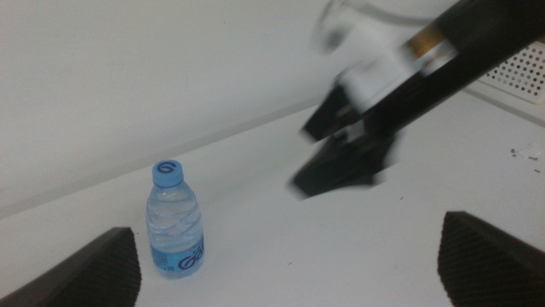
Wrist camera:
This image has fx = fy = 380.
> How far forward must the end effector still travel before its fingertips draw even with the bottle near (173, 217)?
280mm
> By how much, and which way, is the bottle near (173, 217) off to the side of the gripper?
left: 115mm
